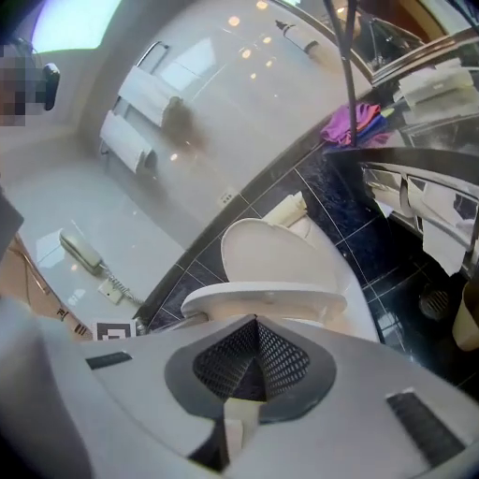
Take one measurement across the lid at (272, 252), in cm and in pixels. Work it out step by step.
Physical size: about 33.0 cm
Endpoints: (221, 248), (323, 257)
Size in the image = sqrt((323 - 221)^2 + (257 - 248)^2) = 102 px
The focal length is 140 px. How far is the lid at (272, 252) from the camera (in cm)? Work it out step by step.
Distance from the camera = focal length * physical size / size in the image = 140 * 33.0 / 102 = 45.3 cm
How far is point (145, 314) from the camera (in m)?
0.426
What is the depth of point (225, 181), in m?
0.535
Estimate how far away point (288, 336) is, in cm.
7.6
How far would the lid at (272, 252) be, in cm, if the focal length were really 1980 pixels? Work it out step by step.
Distance from the camera = focal length * physical size / size in the image = 1980 * 33.0 / 102 = 640.6 cm
